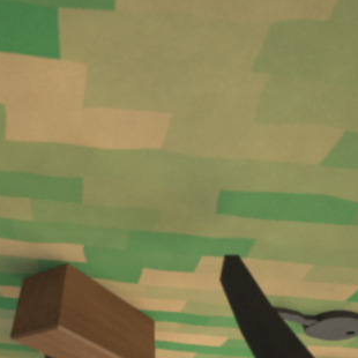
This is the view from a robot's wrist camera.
Input: closer to camera: the block at (85, 326) or the point at (195, 330)?
A) the point at (195, 330)
B) the block at (85, 326)
Output: B) the block at (85, 326)
Input: What is the depth value of the point at (187, 342)?
A) 2.2 cm
B) 10.0 cm
C) 4.6 cm
D) 21.5 cm
Output: D) 21.5 cm
Input: How much is the distance from the block at (85, 326) to the key at (329, 323)?
A) 11.1 cm
B) 17.2 cm
C) 26.6 cm
D) 7.2 cm
Output: A) 11.1 cm
Input: What is the distance between the camera and the key at (329, 323)?
A) 7.5 cm
B) 18.9 cm
C) 11.9 cm
Output: B) 18.9 cm
Input: depth of the point at (6, 182)
A) 11.3 cm
B) 5.5 cm
C) 1.3 cm
D) 2.7 cm
Output: A) 11.3 cm
Input: dist the point at (6, 182) to the point at (90, 253)?
A) 4.7 cm
B) 2.4 cm
Output: A) 4.7 cm
